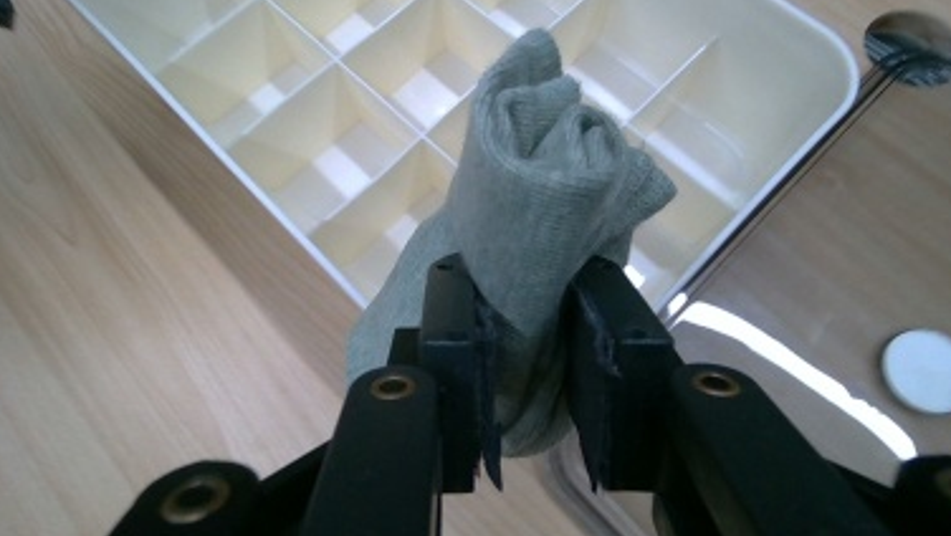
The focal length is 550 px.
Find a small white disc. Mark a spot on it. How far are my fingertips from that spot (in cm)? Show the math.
Where the fingertips would meet: pixel (515, 300), depth ~ 11.2 cm
Small white disc: pixel (929, 370), depth ~ 23.8 cm
Forward = object depth - fingertip depth = 23.8 - 11.2 = 12.6 cm
Right of the fingertips ~ 19.1 cm
Down from the fingertips ~ 4.0 cm
Total distance = sqrt(forward**2 + right**2 + down**2) = sqrt(12.6**2 + 19.1**2 + 4.0**2) = 23.2 cm
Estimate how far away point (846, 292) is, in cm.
25.3
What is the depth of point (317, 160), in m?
0.285
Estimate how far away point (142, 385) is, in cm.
25.4
